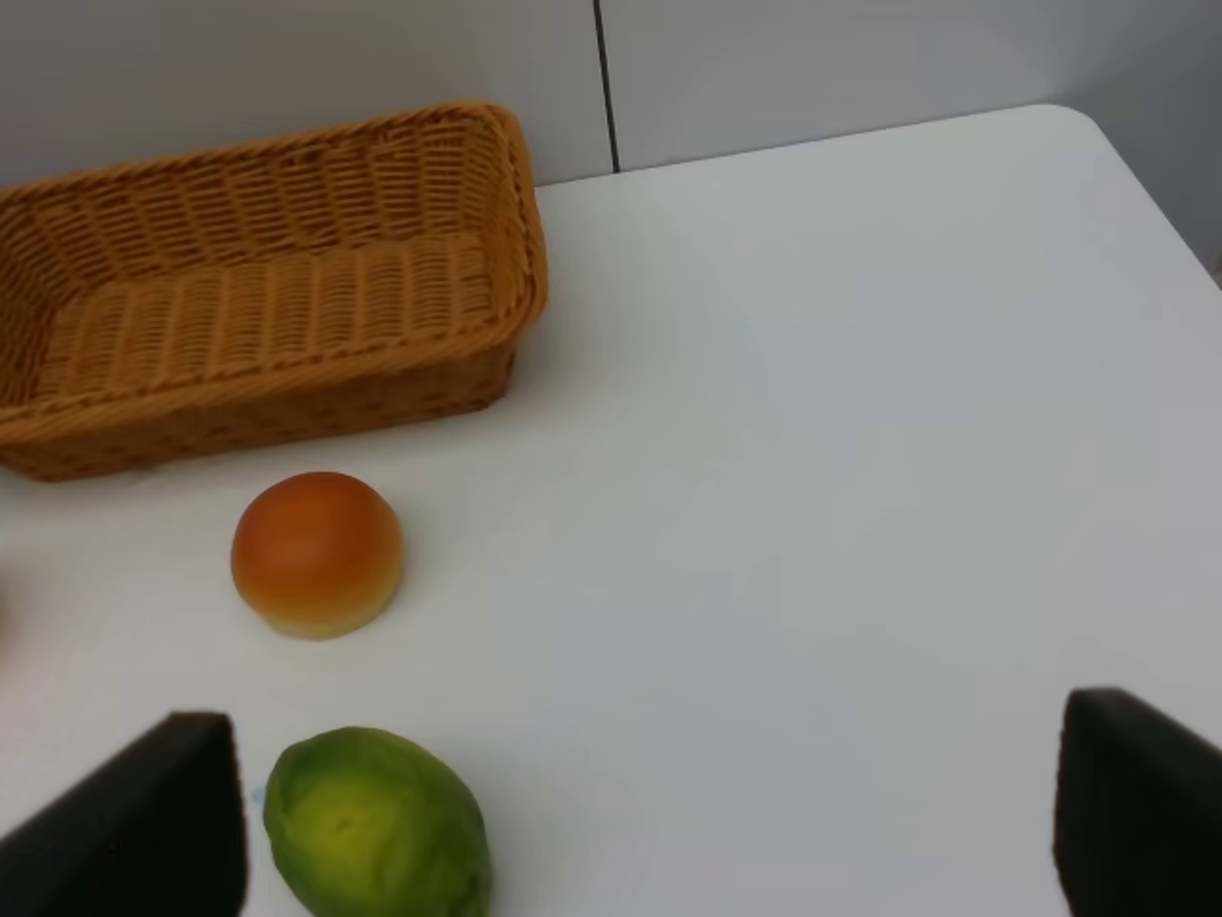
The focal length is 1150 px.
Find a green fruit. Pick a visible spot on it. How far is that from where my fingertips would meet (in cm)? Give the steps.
Where the fingertips would meet: at (653, 761), depth ≈ 12.0 cm
Green fruit: at (377, 828), depth ≈ 34.7 cm
Forward = object depth − fingertip depth = 34.7 − 12.0 = 22.7 cm
Right of the fingertips ≈ -7.4 cm
Down from the fingertips ≈ 7.8 cm
Total distance = √(forward² + right² + down²) = √(22.7² + (-7.4)² + 7.8²) = 25.1 cm
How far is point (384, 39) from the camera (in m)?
0.604
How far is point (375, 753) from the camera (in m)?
0.366
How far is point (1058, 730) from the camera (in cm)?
39.9
